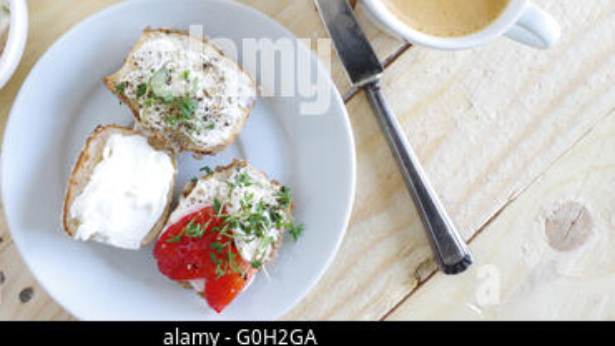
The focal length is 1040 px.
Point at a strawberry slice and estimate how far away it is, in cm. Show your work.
Location: (203, 257)
Edge pixels: (170, 227), (240, 291)
Apparent span = √((240 − 170)² + (291 − 227)²) = 95 px
Actual span ≈ 4.8 cm
Depth = focal length × actual span ÷ apparent span = 1040 × 4.8 ÷ 95 = 52.5 cm
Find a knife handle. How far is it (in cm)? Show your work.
Location: (421, 190)
Edge pixels: (369, 84), (461, 271)
Apparent span = √((461 − 369)² + (271 − 84)²) = 208 px
Actual span ≈ 11.2 cm
Depth = focal length × actual span ÷ apparent span = 1040 × 11.2 ÷ 208 = 56.0 cm
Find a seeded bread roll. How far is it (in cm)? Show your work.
Location: (183, 92)
Edge pixels: (127, 57), (243, 125)
Apparent span = √((243 − 127)² + (125 − 57)²) = 134 px
Actual span ≈ 6.9 cm
Depth = focal length × actual span ÷ apparent span = 1040 × 6.9 ÷ 134 = 53.6 cm
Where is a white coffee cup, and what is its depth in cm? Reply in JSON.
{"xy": [519, 4], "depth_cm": 51.1}
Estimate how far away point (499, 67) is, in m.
0.574
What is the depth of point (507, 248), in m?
0.573
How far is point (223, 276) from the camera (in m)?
0.519
